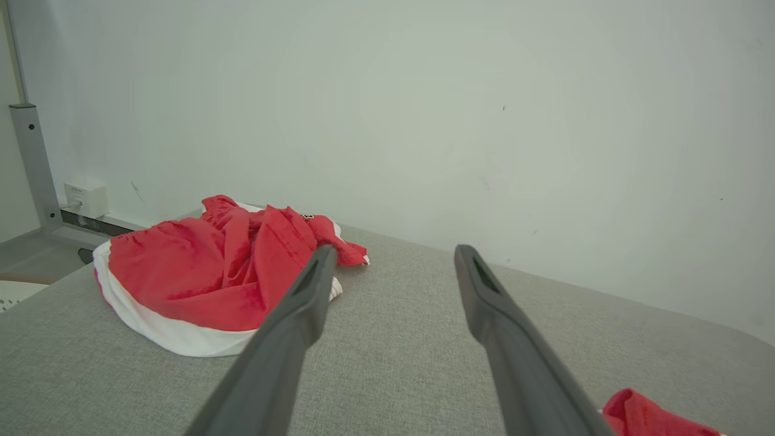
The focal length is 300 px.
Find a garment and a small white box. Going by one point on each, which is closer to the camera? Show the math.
Garment: pixel (195, 274), depth ≈ 24.7 cm
Small white box: pixel (85, 188), depth ≈ 75.0 cm
Compare the depths: 24.7 < 75.0
Answer: garment
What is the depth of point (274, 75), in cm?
63.8
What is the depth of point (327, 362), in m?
0.23
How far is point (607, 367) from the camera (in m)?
0.29
